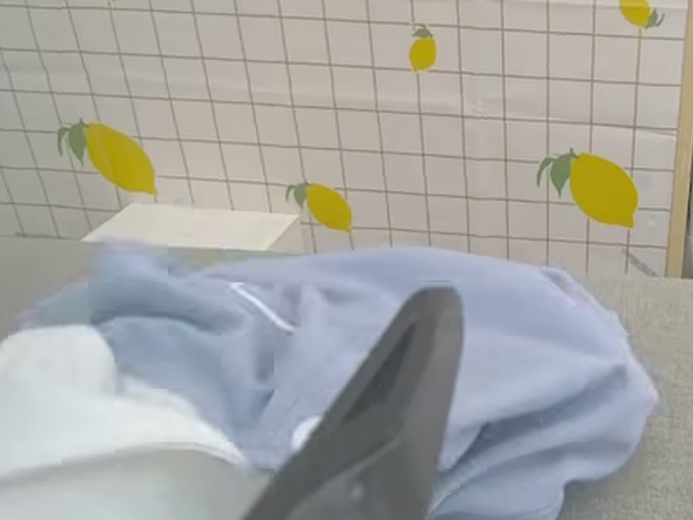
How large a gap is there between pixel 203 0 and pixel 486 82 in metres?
0.327

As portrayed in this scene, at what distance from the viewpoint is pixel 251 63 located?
1.007 metres

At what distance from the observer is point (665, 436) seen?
31.4 cm

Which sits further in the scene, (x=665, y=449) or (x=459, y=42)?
(x=459, y=42)

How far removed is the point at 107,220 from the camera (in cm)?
118.9

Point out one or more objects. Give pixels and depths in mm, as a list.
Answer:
- shirt (512, 377): 266 mm

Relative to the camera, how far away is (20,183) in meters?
1.198

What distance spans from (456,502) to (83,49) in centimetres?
93.2

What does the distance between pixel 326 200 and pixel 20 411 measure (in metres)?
0.845

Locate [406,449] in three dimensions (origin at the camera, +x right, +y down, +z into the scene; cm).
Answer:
(0.7, 2.1, 9.2)

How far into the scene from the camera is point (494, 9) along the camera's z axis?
87.7 cm

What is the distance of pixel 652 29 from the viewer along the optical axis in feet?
2.702

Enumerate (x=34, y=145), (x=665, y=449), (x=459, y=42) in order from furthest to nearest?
(x=34, y=145) → (x=459, y=42) → (x=665, y=449)

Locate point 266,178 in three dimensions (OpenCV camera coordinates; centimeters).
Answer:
(-8.9, -10.0, 107.6)

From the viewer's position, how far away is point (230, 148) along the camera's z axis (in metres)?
1.071

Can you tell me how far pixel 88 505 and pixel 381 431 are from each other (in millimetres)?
150

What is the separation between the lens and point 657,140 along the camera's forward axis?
2.881ft

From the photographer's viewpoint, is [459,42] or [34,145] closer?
[459,42]
